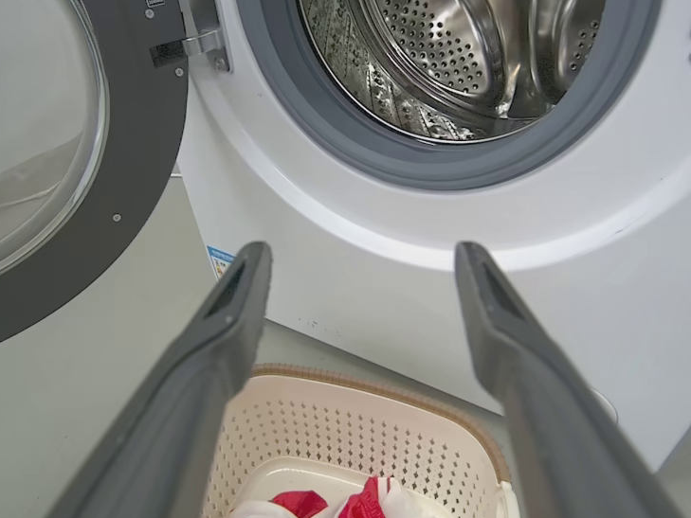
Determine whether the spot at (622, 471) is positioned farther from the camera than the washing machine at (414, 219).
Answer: no
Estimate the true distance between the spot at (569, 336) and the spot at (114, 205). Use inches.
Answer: 17.6 in
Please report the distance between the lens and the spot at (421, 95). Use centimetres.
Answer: 76.5 cm
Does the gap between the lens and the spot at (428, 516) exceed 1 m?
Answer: no
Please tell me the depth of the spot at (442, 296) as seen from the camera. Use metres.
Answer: 0.493 m
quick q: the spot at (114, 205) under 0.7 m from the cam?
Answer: yes
